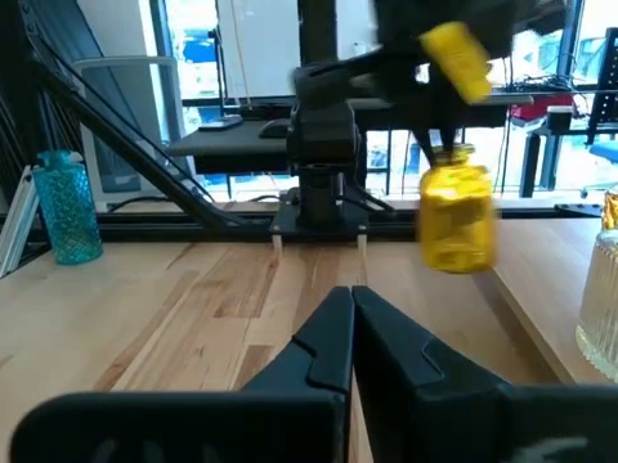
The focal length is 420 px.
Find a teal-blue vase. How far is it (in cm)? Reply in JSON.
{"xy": [62, 179], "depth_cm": 48.6}
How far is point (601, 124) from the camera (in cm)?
192.0
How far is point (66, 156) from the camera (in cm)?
49.9
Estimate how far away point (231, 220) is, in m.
0.565
